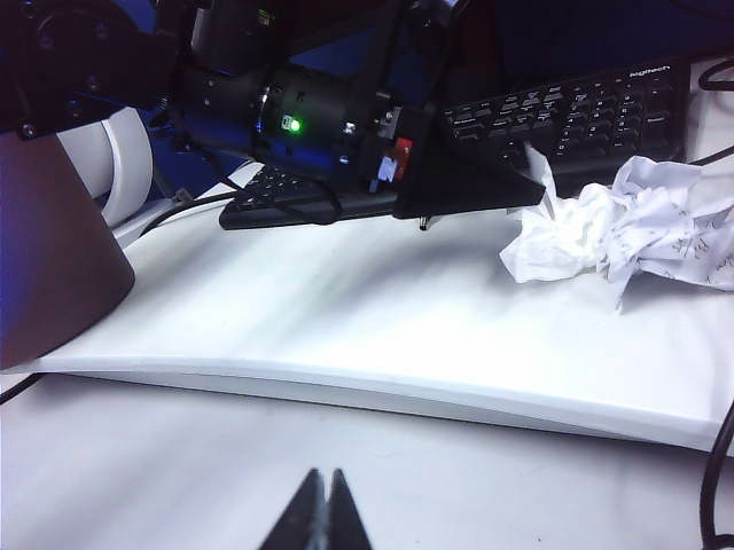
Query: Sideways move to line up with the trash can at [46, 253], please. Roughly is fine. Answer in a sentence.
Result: I'd say 27 cm to the left.
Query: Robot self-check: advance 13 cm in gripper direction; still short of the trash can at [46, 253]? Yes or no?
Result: Yes.
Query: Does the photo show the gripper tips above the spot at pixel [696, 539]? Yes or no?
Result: Yes.
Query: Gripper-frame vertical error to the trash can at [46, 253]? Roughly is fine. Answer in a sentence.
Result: Move 13 cm down.
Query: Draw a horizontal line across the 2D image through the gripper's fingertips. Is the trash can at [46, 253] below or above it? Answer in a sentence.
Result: In the 2D image, the trash can at [46, 253] is above the gripper's fingertips.
